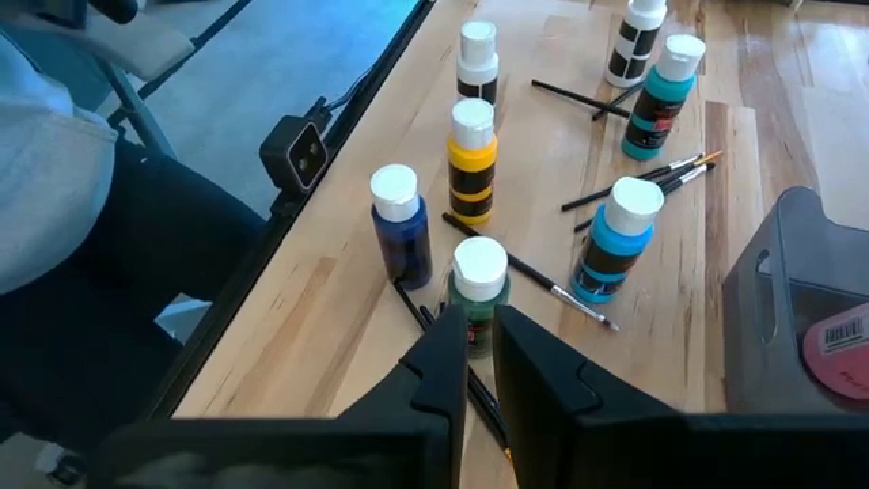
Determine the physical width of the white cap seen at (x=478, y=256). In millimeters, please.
26 mm.

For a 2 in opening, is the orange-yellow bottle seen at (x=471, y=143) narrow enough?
Yes.

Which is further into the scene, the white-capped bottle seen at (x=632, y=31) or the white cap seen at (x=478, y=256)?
The white-capped bottle.

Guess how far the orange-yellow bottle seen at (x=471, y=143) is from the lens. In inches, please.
11 in.

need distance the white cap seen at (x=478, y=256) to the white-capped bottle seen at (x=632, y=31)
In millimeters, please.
307 mm.

